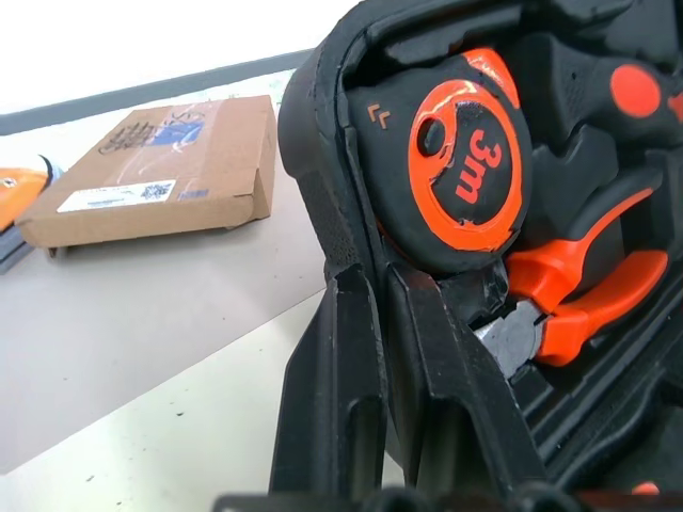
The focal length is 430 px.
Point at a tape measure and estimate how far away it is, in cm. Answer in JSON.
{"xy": [444, 143], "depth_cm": 10.3}
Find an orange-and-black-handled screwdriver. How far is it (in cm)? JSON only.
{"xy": [570, 88], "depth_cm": 12.8}
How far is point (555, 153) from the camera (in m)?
0.134
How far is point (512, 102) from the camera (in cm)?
11.9
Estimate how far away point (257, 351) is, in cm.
19.1
